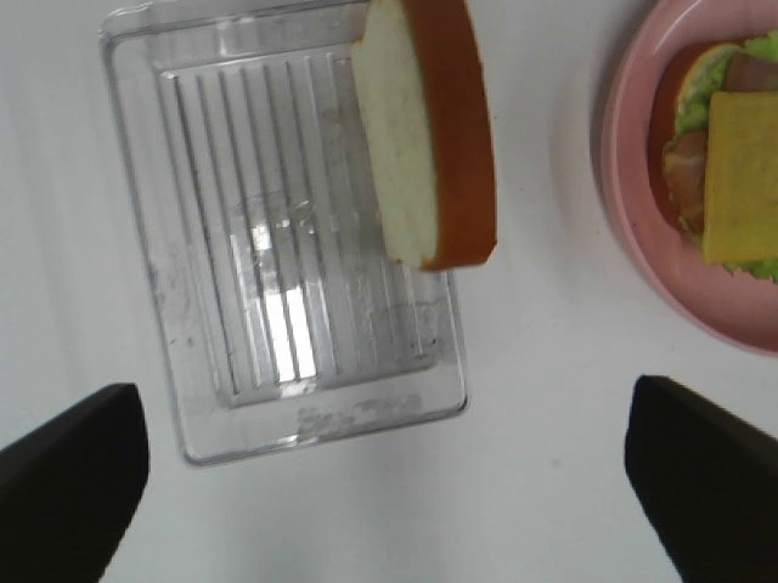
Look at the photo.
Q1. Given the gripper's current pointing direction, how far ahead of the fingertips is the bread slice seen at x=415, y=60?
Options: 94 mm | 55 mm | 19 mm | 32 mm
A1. 94 mm

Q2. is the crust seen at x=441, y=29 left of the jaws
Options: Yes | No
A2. No

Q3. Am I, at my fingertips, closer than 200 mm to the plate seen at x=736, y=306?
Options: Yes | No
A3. No

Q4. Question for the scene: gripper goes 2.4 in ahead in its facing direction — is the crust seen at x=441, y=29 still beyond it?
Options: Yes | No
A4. Yes

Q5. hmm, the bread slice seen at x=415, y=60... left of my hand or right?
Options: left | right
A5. right

